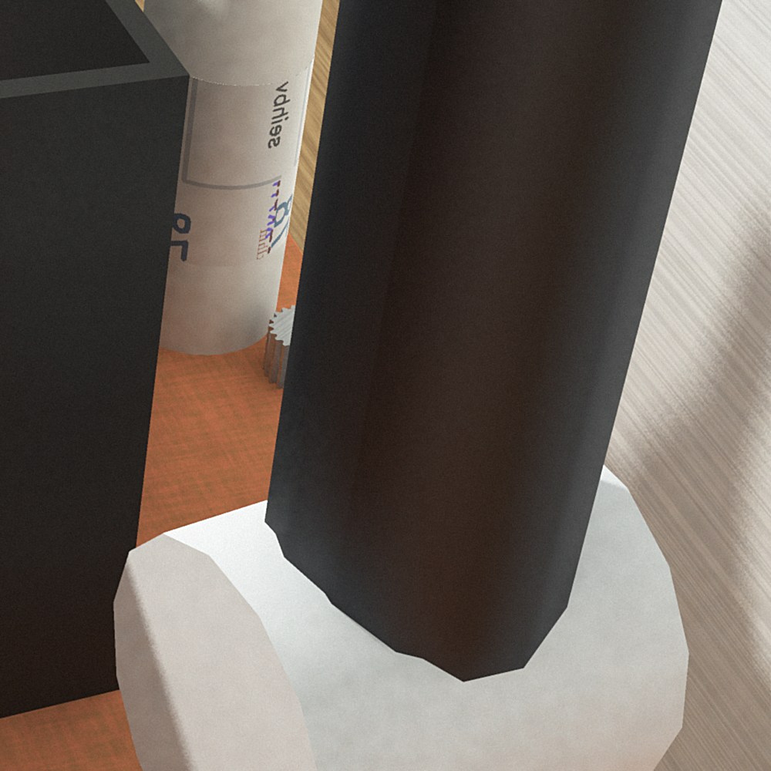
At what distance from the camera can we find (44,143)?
1.897 feet

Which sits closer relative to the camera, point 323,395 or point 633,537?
point 323,395

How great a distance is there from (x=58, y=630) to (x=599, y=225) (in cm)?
29.3

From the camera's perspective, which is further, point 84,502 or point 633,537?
point 84,502

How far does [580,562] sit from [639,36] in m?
0.157

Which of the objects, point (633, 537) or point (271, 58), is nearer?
point (633, 537)

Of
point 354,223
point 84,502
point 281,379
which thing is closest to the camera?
point 354,223

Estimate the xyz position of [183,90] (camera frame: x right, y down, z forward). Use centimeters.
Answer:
(-5.0, -7.4, 58.7)

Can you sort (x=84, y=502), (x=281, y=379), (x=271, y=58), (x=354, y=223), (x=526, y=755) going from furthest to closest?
(x=281, y=379) > (x=271, y=58) > (x=84, y=502) > (x=526, y=755) > (x=354, y=223)

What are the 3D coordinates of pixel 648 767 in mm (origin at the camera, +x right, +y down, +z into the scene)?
(65, 94, 577)

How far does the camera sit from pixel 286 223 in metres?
0.845

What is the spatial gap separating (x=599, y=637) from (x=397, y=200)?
0.139 metres

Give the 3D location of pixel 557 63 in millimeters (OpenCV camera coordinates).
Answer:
(31, -59, 427)

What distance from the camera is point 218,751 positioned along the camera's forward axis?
1.779ft

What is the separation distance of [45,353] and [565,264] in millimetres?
208

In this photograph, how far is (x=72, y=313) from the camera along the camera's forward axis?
2.023 feet

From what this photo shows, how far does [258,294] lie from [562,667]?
1.114ft

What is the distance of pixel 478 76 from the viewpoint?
430 millimetres

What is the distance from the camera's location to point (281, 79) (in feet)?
2.597

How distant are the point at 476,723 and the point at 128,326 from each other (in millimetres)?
165

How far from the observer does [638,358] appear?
1375 millimetres

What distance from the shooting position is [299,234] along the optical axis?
2.138 meters

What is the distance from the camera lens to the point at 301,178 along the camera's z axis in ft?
7.256
